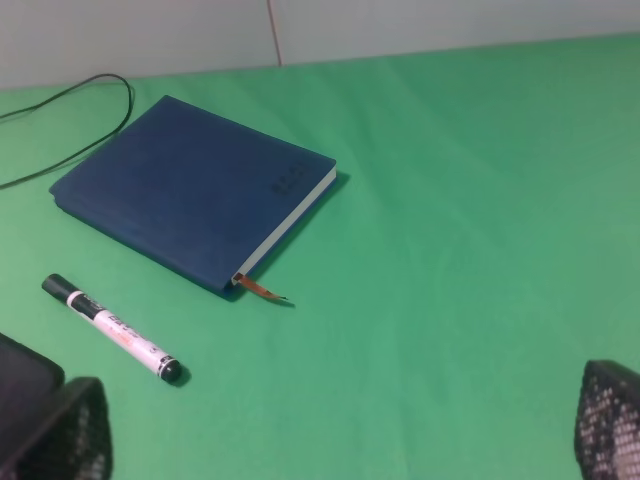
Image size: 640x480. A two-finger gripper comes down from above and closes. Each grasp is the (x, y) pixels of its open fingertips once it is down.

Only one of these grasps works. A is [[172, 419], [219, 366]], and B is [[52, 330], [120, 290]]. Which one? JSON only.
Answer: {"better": "B", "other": "misses"}

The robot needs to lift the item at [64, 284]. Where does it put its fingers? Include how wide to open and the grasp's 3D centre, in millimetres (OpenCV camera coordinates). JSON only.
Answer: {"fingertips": [[90, 345], [129, 310]], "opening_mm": 36, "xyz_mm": [-154, 63, 447]}

